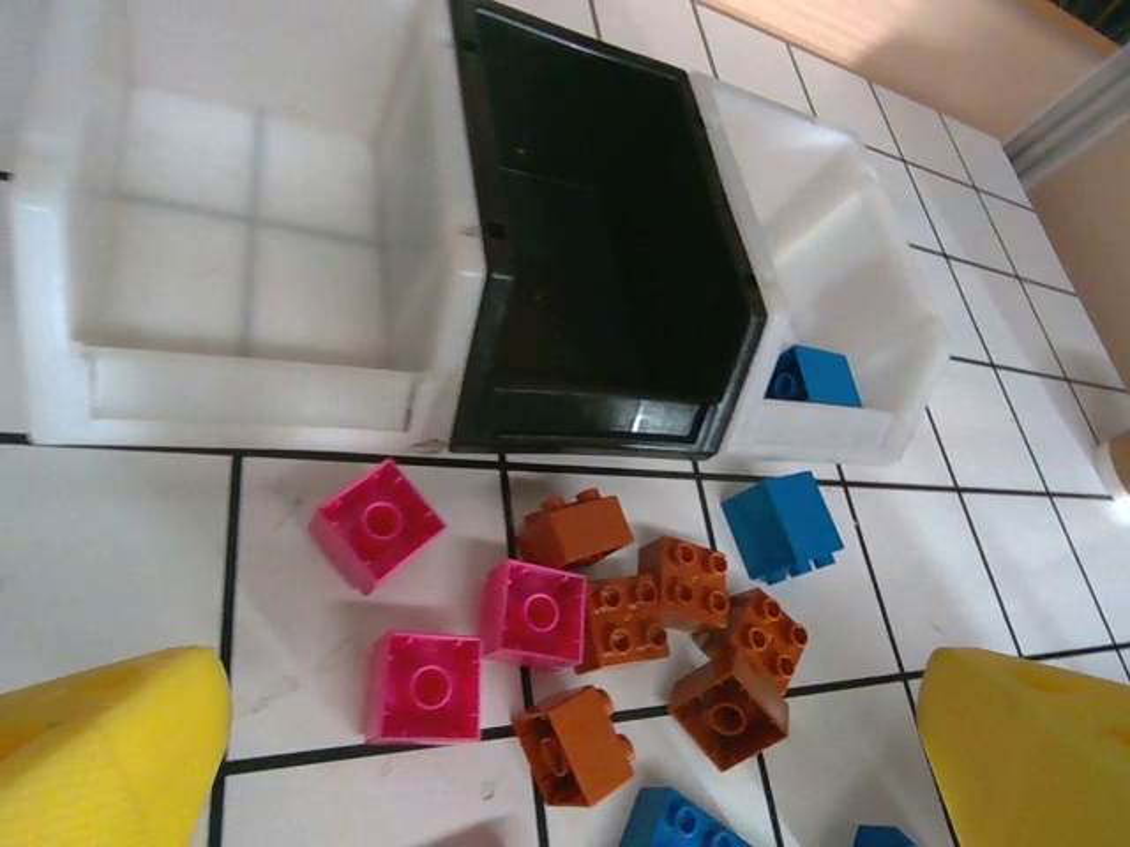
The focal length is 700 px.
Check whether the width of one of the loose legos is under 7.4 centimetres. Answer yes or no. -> yes
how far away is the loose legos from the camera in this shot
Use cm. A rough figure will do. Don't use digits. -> twenty-three centimetres
